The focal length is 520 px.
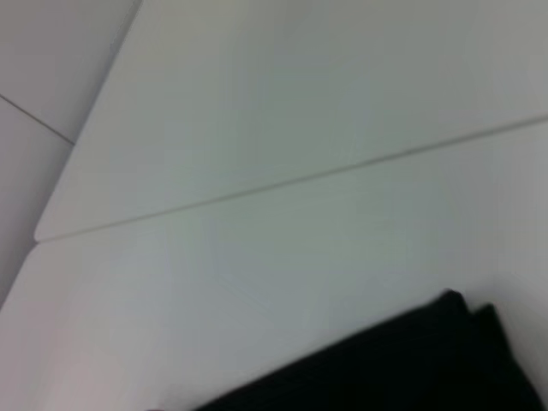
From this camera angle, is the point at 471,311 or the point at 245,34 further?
the point at 245,34

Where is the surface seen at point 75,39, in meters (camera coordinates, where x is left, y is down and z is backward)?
(0.338, -0.279, -0.873)

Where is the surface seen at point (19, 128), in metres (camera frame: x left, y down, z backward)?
(0.392, -0.120, -0.792)

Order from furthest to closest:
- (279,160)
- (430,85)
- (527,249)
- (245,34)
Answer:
(245,34) → (279,160) → (430,85) → (527,249)

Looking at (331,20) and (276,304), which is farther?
(331,20)

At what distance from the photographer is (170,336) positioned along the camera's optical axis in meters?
0.43

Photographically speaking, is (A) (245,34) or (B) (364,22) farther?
(A) (245,34)

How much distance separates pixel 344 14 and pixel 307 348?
33.5cm

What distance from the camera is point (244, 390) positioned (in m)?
0.34

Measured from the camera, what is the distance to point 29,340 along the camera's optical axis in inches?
23.41

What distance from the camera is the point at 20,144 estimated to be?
2.598 feet

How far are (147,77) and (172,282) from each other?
0.41 m

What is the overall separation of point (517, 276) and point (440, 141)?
0.12 meters

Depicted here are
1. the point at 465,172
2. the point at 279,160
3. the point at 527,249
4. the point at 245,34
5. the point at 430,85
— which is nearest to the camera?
the point at 527,249

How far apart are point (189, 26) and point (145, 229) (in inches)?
14.11

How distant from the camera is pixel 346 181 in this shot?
15.50 inches

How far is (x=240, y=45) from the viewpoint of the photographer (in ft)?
2.06

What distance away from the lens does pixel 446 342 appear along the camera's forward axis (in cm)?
27.4

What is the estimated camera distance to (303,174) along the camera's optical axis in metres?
0.43

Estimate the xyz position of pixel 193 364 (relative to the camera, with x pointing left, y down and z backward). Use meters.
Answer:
(0.065, 0.120, -0.399)

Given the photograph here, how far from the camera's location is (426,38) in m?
0.42

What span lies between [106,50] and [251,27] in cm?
39.7

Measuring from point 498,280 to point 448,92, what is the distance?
0.15 meters
